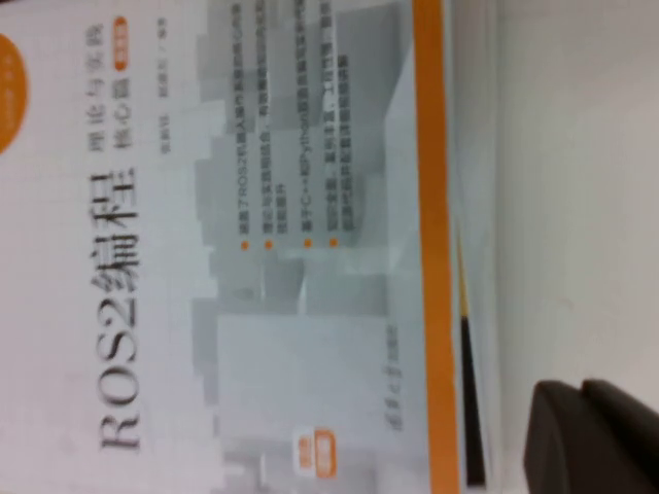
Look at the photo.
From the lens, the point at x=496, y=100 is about 25.3 centimeters away.
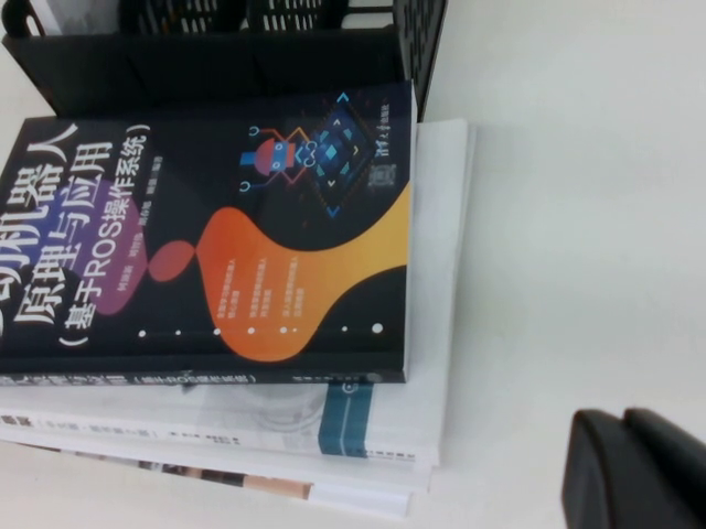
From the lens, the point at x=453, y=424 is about 33.1 centimeters away.
